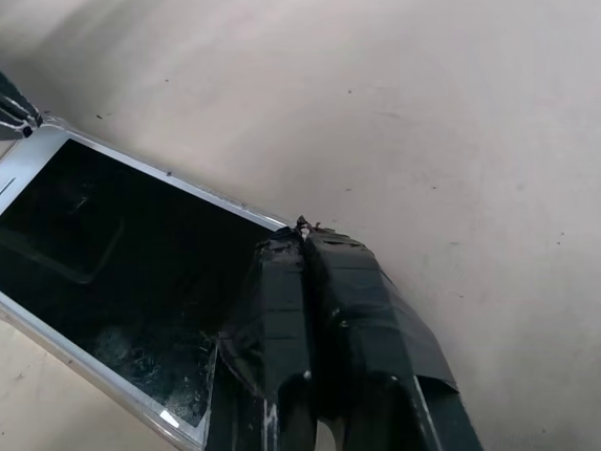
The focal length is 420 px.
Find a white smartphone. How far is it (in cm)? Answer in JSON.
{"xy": [112, 258], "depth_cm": 10.6}
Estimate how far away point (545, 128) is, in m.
0.112
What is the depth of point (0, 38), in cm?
15.9
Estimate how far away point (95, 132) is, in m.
0.130
